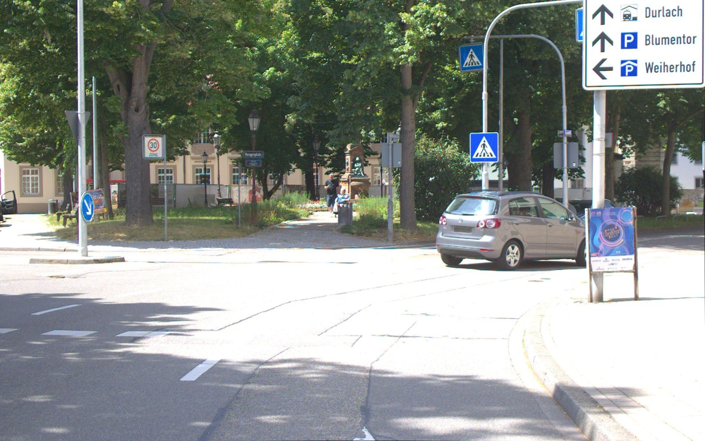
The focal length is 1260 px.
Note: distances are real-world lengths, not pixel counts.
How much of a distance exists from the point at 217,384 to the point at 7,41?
2684 cm

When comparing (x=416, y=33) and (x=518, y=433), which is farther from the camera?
(x=416, y=33)

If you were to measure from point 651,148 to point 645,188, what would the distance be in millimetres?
9636

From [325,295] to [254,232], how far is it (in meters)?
19.1

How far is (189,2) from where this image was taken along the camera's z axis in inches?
1740

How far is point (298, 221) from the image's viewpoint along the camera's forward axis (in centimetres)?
4602

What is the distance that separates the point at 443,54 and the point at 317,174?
3365 centimetres

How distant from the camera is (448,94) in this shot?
41.6m

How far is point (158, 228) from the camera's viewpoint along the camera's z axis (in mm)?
36976

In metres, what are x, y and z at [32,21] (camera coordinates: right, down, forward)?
(-8.73, -5.30, 34.52)

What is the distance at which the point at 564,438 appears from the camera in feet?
26.6

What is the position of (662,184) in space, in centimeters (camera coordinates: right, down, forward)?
(1694, -169, 6823)

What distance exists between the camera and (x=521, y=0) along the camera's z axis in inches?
1536

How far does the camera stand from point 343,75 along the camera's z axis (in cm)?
4299

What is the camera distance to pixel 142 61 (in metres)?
39.3

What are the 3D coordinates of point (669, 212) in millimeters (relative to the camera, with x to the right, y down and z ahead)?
(17779, -164, 69964)

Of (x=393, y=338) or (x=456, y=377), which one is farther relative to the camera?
(x=393, y=338)

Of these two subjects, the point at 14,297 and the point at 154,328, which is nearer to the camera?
the point at 154,328

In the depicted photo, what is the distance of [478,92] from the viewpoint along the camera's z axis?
1921 inches

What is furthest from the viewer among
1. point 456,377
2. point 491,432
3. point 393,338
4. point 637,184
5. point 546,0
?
point 637,184

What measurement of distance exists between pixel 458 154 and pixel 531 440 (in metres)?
39.5

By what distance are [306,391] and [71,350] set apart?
11.0 feet

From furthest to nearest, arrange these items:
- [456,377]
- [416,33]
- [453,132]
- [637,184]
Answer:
[637,184] → [453,132] → [416,33] → [456,377]
